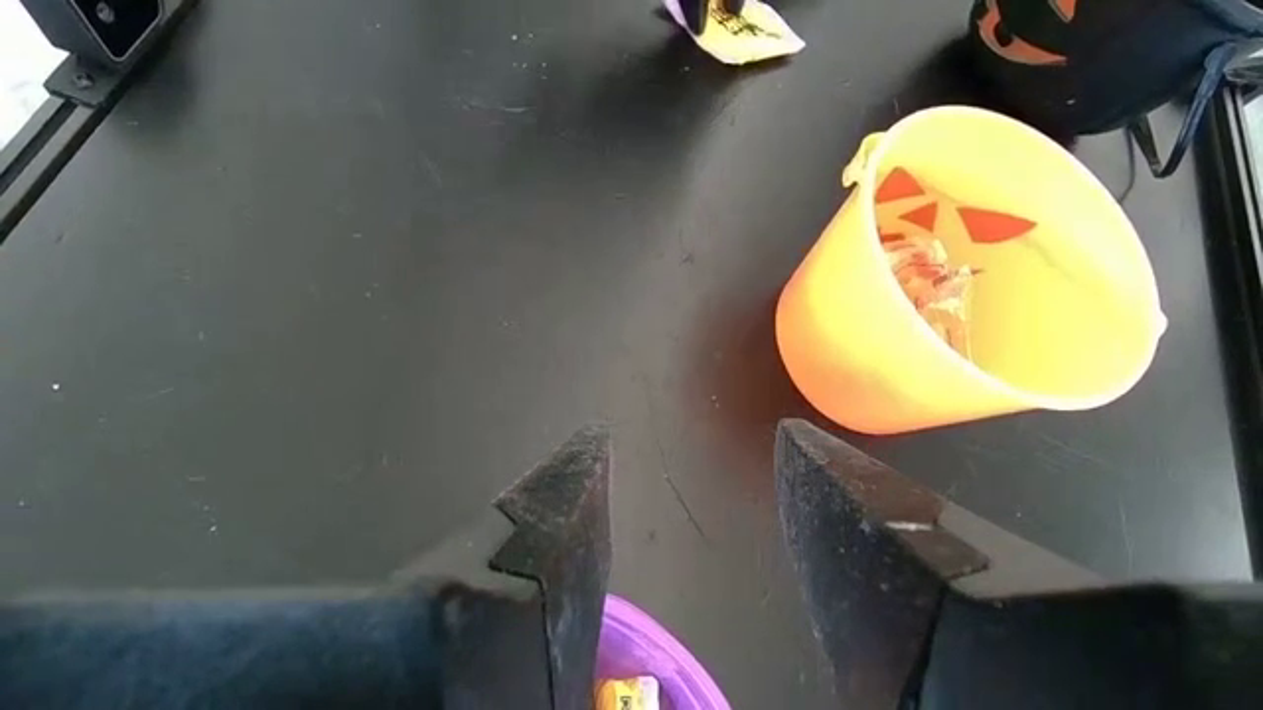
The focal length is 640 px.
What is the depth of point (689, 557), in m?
0.302
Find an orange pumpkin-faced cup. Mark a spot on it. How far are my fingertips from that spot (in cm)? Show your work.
Where the fingertips would meet: pixel (692, 460), depth ~ 10.9 cm
Orange pumpkin-faced cup: pixel (962, 178), depth ~ 32.4 cm
Ahead = object depth - fingertip depth = 32.4 - 10.9 = 21.5 cm
Right of the fingertips ~ 15.8 cm
Down from the fingertips ~ -10.7 cm
Total distance = sqrt(ahead**2 + right**2 + down**2) = sqrt(21.5**2 + 15.8**2 + (-10.7)**2) = 28.7 cm
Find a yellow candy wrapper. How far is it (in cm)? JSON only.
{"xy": [746, 38], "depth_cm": 43.4}
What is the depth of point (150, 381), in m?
0.268
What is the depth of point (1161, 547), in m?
0.377
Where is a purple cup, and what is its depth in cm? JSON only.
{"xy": [638, 649], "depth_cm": 18.9}
